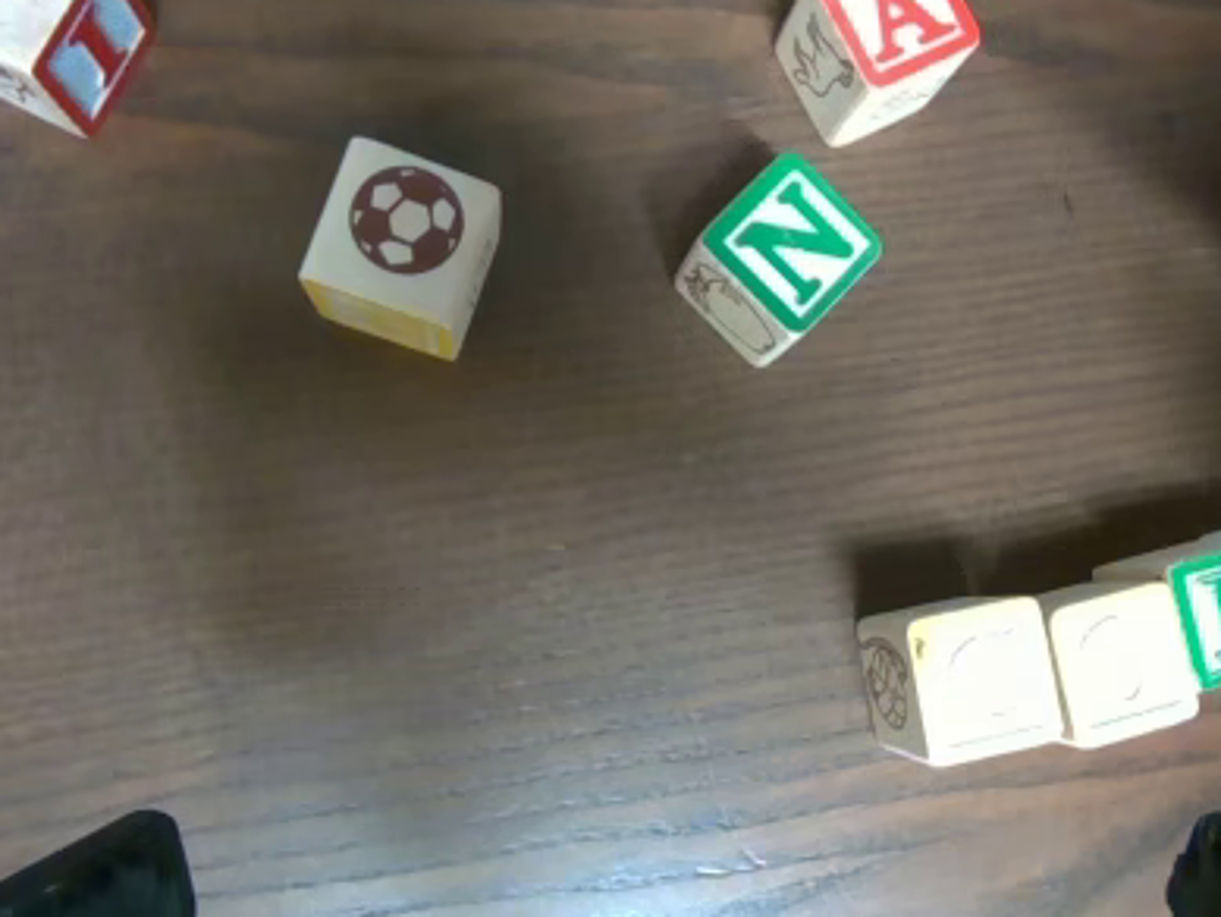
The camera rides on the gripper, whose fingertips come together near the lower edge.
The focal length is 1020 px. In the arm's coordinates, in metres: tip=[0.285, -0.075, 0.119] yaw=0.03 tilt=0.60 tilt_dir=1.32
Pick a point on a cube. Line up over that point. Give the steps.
Cube: at (403, 246)
Where the gripper would land: (555, 738)
Error right in the image ≈ -0.033 m
Error up in the image ≈ 0.095 m
Image right, in the arm's axes = (cos(yaw), sin(yaw)) = (cos(0.03), sin(0.03)) = (1.000, 0.030)
Image up, in the arm's axes = (-sin(yaw), cos(yaw)) = (-0.030, 1.000)
Move = error right * image right + error up * image up = -0.033 * (1.000, 0.030) + 0.095 * (-0.030, 1.000) = (-0.036, 0.094) m
New position = tip + move = (0.285, -0.075) + (-0.036, 0.094) = (0.249, 0.019) m
Distance to move = sqrt((-0.036)^2 + 0.094^2) = 0.101 m
Already lined up (within 0.02 m)? 0.101 >= 0.02, so no
